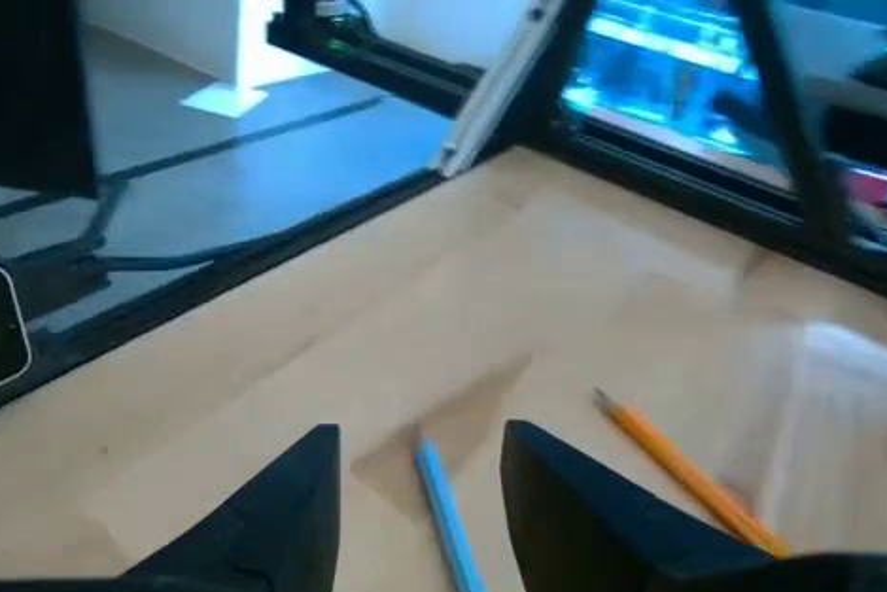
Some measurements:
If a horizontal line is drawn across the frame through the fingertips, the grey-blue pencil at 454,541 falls below it.
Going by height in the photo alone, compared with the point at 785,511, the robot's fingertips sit higher.
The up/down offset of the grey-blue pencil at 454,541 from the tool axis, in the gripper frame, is 7.1 centimetres down.
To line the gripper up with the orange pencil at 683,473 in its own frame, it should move 11.2 centimetres right and 7.2 centimetres down.
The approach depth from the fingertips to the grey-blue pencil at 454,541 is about 6.5 centimetres.
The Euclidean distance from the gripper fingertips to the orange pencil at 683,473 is 17.1 centimetres.
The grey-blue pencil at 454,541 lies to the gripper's right.
